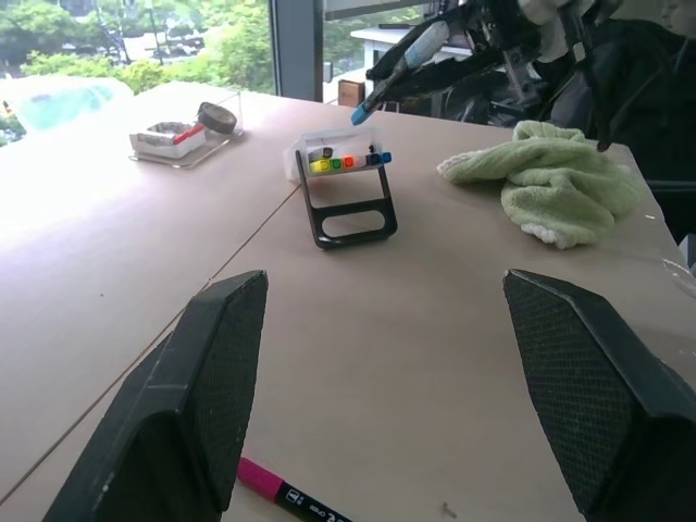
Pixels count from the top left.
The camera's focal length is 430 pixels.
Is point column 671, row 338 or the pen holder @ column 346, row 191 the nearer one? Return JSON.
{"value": "point column 671, row 338"}
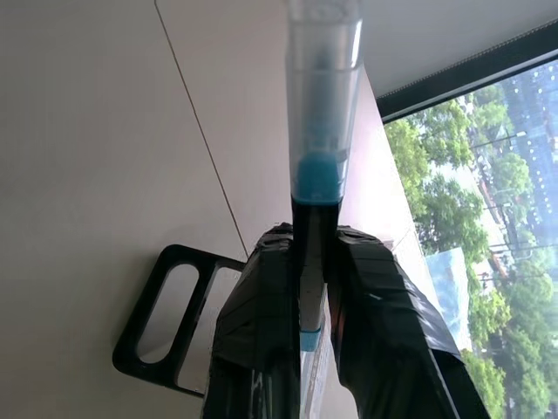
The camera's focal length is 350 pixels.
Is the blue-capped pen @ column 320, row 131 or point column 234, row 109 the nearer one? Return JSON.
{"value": "blue-capped pen @ column 320, row 131"}
